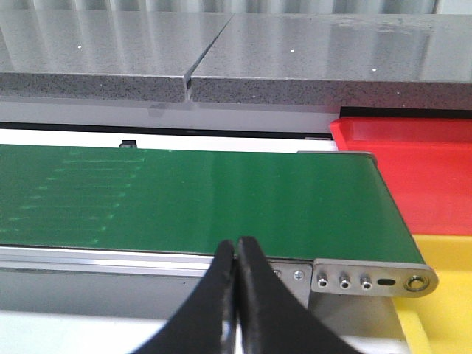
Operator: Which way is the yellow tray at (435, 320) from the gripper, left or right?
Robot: It's right for the yellow tray at (435, 320).
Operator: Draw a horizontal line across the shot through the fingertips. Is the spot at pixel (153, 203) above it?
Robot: Yes.
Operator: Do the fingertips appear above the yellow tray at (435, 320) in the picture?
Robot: Yes.
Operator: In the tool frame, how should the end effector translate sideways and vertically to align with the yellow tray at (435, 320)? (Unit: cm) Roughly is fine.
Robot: Move the gripper 15 centimeters right and 14 centimeters down.
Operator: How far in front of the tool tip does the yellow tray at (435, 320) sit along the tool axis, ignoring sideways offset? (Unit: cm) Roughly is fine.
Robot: 13 centimeters from the fingertips.
